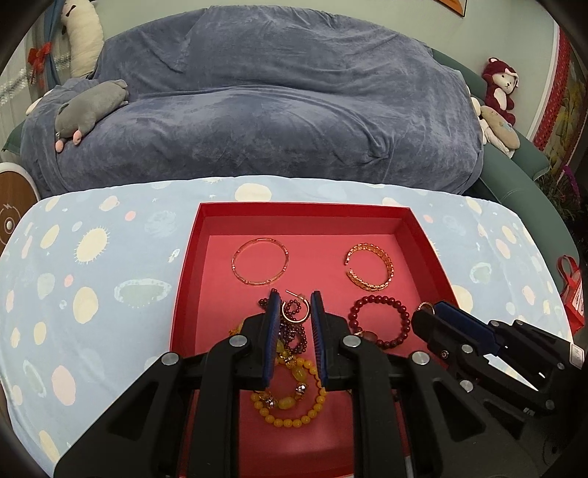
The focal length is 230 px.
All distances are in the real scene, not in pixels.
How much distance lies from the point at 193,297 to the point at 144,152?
0.683 meters

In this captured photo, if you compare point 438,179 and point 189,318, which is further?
point 438,179

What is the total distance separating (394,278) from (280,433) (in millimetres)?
198

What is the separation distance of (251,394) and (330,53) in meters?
1.237

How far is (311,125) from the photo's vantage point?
0.671 meters

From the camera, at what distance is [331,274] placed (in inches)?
9.25

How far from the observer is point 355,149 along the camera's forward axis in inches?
28.63

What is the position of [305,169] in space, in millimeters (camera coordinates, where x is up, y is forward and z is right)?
(242, 761, 37)

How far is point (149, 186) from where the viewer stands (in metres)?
0.304

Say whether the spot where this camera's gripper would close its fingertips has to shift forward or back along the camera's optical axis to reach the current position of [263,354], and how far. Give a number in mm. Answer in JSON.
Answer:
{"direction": "back", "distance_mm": 61}

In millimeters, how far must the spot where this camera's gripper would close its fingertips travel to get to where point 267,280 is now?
94

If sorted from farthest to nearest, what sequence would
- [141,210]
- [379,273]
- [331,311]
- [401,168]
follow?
[401,168]
[141,210]
[379,273]
[331,311]

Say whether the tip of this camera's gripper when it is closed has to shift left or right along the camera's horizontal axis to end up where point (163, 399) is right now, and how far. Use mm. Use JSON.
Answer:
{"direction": "left", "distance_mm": 36}

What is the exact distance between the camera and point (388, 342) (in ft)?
0.605

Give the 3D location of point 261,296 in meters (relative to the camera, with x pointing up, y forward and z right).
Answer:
(-0.055, 0.210, -0.032)

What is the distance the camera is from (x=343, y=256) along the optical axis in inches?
9.95

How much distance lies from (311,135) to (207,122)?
34.2 centimetres

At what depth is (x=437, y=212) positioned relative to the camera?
0.335 meters

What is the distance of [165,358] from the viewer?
0.196ft

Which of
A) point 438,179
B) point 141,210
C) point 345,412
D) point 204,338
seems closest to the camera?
point 345,412

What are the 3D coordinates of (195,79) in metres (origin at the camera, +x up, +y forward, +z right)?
(0.766, 0.809, -0.474)

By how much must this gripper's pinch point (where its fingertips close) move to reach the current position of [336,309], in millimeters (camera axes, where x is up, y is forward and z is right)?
(-34, 79, 41)

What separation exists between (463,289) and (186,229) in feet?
1.208

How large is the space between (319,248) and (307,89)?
3.057 ft

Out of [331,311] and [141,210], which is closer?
[331,311]

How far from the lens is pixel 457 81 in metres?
0.802
